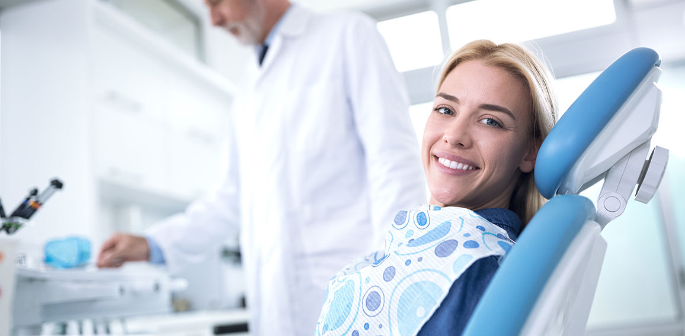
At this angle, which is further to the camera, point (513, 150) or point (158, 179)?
point (158, 179)

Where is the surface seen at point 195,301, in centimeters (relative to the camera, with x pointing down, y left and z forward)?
(80, 88, 343)

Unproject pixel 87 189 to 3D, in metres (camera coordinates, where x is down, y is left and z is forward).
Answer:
(0.09, 1.04, 2.34)

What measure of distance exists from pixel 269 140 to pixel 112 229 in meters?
1.95

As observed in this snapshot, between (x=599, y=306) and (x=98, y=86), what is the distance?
10.6 ft

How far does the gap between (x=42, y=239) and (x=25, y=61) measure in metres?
0.81

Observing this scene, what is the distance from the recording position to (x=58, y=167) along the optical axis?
2379 millimetres

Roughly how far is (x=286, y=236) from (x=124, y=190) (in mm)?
1656

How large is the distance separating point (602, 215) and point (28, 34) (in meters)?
2.64

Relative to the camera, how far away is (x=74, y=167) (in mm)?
2371

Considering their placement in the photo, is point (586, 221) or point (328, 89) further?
point (328, 89)

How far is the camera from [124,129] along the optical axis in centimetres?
267

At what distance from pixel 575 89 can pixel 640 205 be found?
86 cm

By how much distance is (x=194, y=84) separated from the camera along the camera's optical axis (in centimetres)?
344

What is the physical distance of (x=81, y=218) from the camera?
2309mm

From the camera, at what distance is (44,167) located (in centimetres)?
240

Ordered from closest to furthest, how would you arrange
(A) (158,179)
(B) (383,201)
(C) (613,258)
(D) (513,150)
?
(D) (513,150) < (B) (383,201) < (A) (158,179) < (C) (613,258)

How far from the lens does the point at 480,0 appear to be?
4.01 metres

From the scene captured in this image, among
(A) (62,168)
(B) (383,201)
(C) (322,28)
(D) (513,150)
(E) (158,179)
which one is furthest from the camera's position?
(E) (158,179)

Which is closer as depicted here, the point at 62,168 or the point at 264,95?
the point at 264,95

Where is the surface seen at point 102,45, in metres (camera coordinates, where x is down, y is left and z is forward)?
(-0.55, 1.08, 2.58)

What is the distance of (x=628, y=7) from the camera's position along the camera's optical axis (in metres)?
3.81

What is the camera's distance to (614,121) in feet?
1.97
